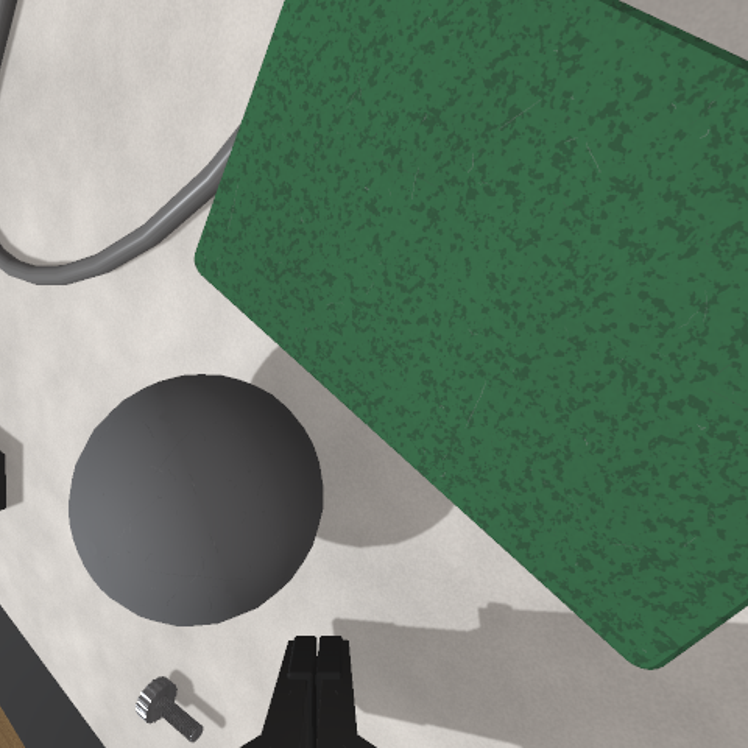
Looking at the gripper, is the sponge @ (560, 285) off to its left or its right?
right
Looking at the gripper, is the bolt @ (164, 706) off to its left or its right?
left
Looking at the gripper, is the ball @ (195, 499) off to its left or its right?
left
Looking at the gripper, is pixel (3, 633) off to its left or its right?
left
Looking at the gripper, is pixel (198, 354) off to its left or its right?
left
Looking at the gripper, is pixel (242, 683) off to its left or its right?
left
